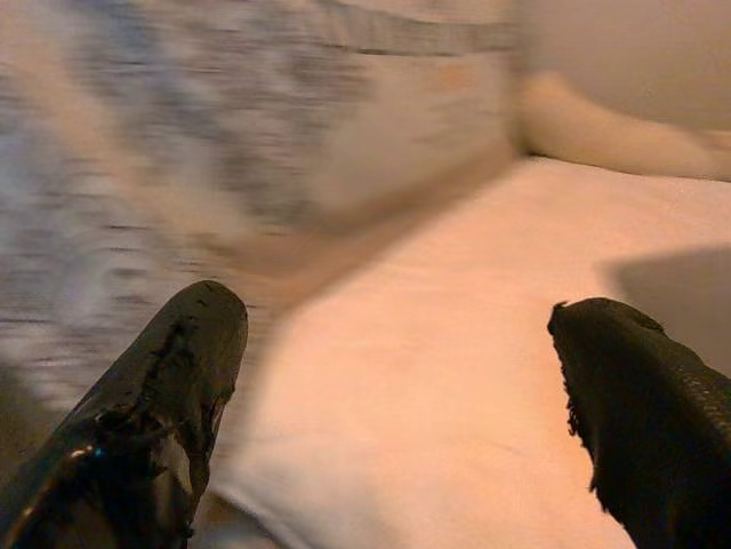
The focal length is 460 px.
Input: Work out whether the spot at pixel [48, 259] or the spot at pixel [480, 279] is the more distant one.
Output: the spot at pixel [480, 279]
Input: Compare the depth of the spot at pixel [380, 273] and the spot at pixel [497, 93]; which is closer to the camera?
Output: the spot at pixel [380, 273]
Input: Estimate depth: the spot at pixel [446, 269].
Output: 0.622 meters
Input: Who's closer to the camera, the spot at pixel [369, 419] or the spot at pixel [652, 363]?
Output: the spot at pixel [652, 363]
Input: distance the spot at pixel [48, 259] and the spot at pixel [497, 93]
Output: 0.800 meters
